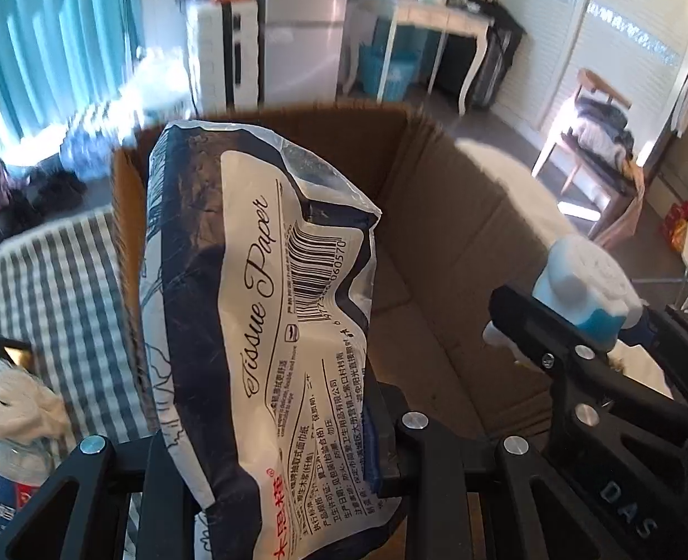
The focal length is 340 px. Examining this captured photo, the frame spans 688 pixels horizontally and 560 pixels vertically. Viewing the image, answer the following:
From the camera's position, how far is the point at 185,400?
0.175 ft

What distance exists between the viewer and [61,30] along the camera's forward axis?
2.945 ft

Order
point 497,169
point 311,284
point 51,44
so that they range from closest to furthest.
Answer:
point 311,284 < point 497,169 < point 51,44

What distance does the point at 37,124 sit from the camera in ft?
3.88

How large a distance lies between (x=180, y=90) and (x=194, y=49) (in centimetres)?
20.0

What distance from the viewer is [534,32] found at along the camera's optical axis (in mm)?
1531

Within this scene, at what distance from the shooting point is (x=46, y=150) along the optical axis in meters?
1.19

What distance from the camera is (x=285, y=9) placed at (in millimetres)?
1114

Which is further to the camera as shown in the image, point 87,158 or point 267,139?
point 87,158

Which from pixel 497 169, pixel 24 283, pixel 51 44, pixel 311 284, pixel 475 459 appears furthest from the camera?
pixel 51 44

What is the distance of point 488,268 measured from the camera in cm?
23.3

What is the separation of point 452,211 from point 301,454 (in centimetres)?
21.9

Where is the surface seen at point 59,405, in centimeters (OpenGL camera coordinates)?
(-22.8, -10.8, -19.6)

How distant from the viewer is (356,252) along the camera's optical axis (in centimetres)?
10.4

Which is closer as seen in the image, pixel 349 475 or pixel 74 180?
pixel 349 475

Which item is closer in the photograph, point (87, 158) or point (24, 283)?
point (24, 283)

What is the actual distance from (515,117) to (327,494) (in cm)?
256.3

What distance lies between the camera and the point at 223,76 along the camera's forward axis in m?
1.23

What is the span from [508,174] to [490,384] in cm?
37.6

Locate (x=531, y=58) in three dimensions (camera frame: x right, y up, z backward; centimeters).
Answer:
(128.1, 140.5, -165.9)

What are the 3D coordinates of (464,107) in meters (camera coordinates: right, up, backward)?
(0.830, 1.115, -1.974)

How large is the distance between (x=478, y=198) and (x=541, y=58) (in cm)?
226.5

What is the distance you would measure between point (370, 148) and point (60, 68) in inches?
75.20
